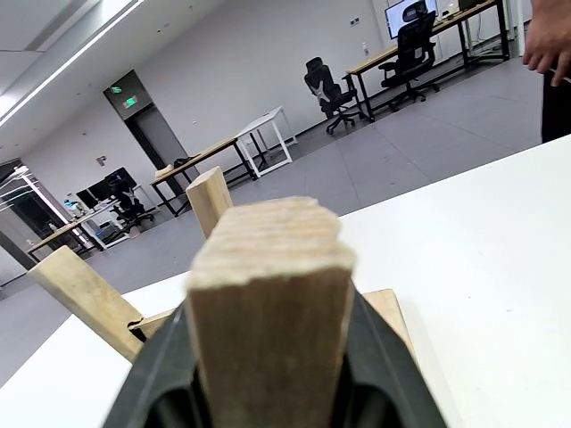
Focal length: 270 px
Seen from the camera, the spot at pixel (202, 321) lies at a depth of 0.055 meters.
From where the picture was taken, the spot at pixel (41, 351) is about 0.672 meters away.
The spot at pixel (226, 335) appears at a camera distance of 0.056 meters.
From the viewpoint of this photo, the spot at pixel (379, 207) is 0.480 meters away.
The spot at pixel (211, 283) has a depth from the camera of 0.053 meters.
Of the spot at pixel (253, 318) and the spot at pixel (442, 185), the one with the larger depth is the spot at pixel (442, 185).
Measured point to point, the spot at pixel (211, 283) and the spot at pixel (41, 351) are 0.899 meters apart.
